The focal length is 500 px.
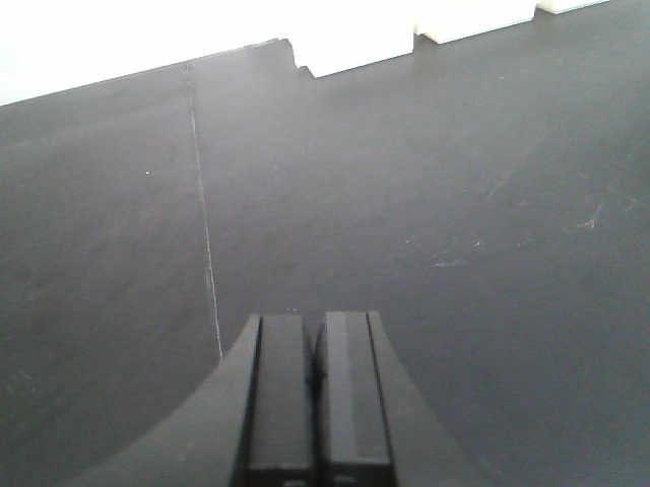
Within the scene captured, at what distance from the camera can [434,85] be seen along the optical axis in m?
0.532

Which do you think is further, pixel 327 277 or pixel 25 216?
pixel 25 216

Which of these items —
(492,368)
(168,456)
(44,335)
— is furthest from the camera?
(44,335)

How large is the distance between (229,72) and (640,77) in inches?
18.51

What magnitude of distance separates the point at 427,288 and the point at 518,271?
0.183ft

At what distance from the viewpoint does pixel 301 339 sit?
0.335ft

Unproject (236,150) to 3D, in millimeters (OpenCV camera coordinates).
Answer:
(-76, -69, 494)

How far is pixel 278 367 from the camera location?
3.72 inches

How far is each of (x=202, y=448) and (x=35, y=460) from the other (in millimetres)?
243

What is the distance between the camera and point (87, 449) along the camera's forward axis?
257mm

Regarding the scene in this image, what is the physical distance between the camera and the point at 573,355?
255 millimetres

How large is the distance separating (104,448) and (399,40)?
0.521 meters

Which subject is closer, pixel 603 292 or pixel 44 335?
pixel 603 292

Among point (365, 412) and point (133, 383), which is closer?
point (365, 412)

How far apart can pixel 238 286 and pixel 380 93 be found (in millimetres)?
297

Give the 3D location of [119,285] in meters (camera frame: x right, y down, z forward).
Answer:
(-0.137, 0.046, 0.357)

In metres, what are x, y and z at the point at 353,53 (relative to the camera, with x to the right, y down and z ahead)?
(0.048, -0.199, 0.595)

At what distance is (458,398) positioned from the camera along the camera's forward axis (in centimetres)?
24.7

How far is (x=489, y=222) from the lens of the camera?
0.344 meters

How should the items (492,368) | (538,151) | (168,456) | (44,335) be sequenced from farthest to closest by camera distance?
(538,151) → (44,335) → (492,368) → (168,456)

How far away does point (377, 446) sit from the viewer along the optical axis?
2.90 inches

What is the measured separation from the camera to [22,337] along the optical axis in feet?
1.083

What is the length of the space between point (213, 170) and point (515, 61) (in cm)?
34.5
